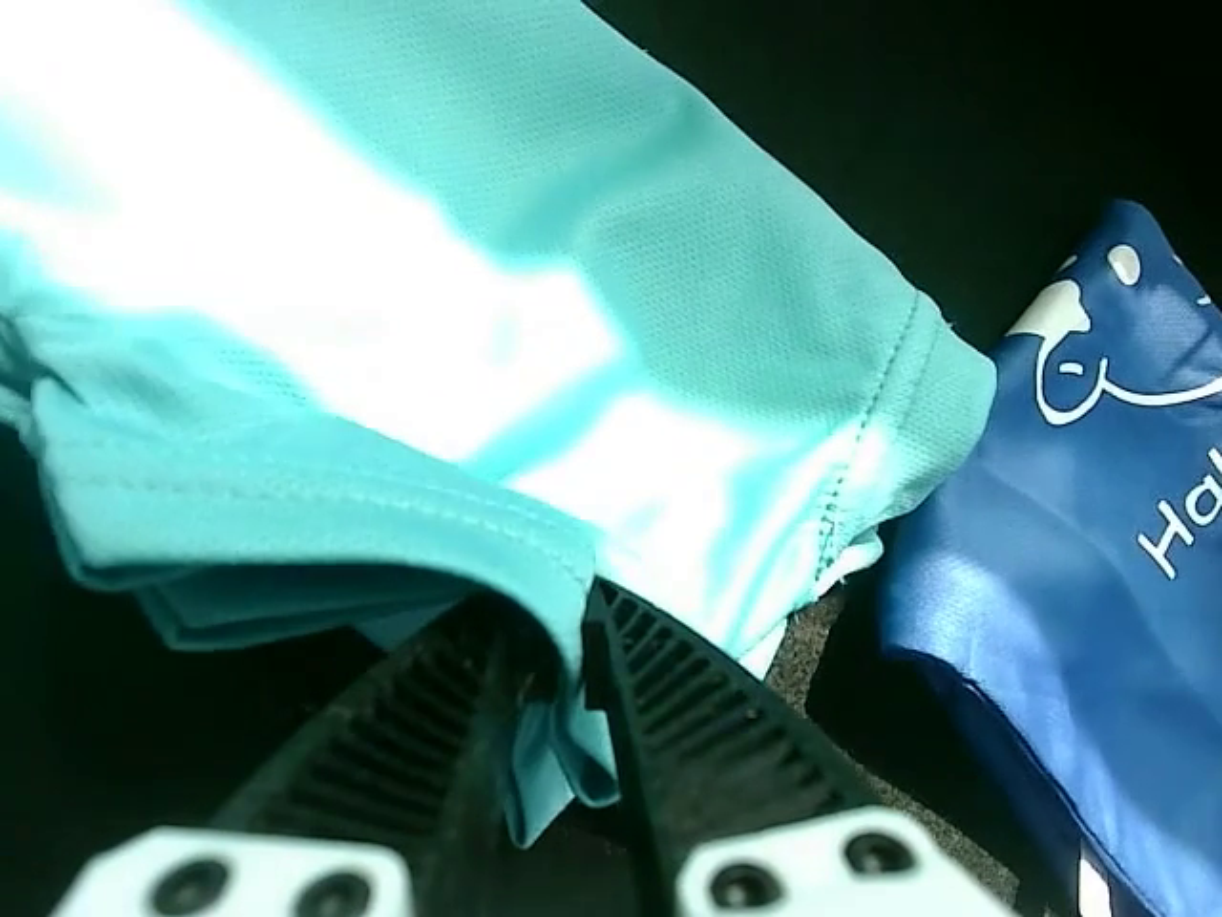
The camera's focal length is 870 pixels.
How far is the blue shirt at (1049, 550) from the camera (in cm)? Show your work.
True size ≈ 14.0 cm
Endpoints: (1049, 283), (1049, 854)
Size in pixels = 854 − 283 = 571 px
Depth = focal length × true size ÷ size in pixels = 870 × 14.0 ÷ 571 = 21.3 cm
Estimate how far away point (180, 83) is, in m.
0.157
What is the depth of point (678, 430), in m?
0.180
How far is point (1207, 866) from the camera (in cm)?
22.3
